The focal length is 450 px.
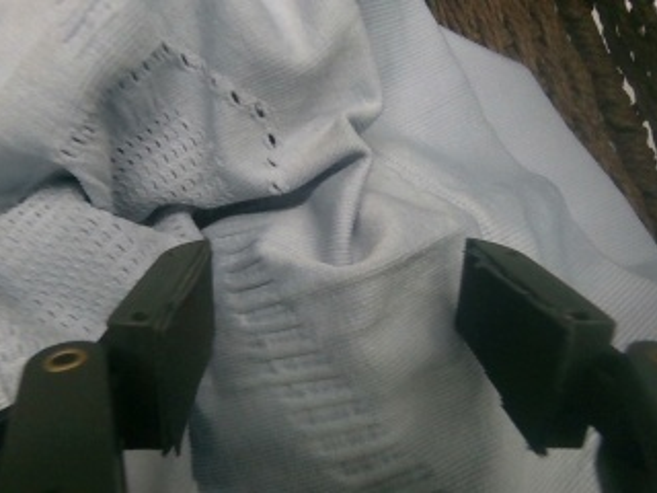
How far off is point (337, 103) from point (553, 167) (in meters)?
0.091

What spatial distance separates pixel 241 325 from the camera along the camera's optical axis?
3.73 inches

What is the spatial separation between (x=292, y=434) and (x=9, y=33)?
0.363 ft

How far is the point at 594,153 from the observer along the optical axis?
6.74 inches

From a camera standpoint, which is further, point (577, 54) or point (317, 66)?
point (577, 54)

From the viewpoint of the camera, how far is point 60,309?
0.095 meters

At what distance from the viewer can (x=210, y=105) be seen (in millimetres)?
109

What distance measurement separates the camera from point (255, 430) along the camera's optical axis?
10.0 cm

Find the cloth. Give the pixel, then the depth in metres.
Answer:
[319,309], 0.099 metres

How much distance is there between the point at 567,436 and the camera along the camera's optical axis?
73mm

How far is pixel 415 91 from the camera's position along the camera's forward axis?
15.3 centimetres

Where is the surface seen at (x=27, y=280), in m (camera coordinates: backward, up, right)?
(-0.099, -0.008, -0.071)

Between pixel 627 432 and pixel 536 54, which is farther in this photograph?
pixel 536 54

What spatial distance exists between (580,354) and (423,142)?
93mm

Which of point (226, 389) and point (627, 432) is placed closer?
point (627, 432)

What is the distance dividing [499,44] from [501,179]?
0.069 meters

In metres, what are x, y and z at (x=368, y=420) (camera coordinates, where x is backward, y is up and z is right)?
(-0.097, -0.038, 0.008)

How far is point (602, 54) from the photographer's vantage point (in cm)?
18.1
